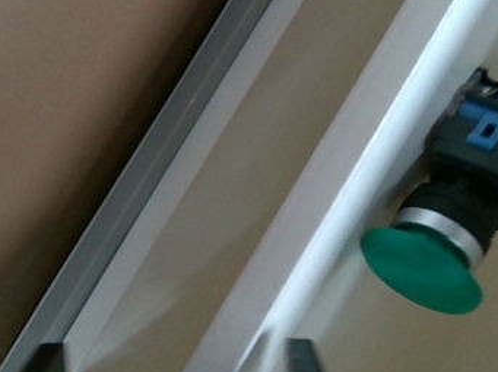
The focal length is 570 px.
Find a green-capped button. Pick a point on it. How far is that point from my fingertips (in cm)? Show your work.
Where the fingertips would meet: pixel (177, 367), depth ≈ 16.4 cm
Green-capped button: pixel (418, 263), depth ≈ 17.3 cm
Ahead = object depth - fingertip depth = 17.3 - 16.4 = 0.9 cm
Right of the fingertips ≈ 7.3 cm
Down from the fingertips ≈ -2.9 cm
Total distance = √(ahead² + right² + down²) = √(0.9² + 7.3² + (-2.9)²) = 7.9 cm
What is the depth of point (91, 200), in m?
0.210
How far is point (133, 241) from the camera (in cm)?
20.2
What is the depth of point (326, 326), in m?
0.192
